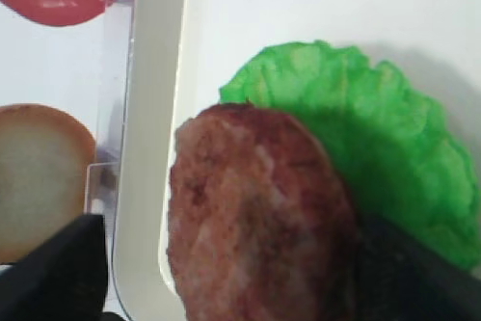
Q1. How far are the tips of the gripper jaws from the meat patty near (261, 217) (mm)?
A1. 12 mm

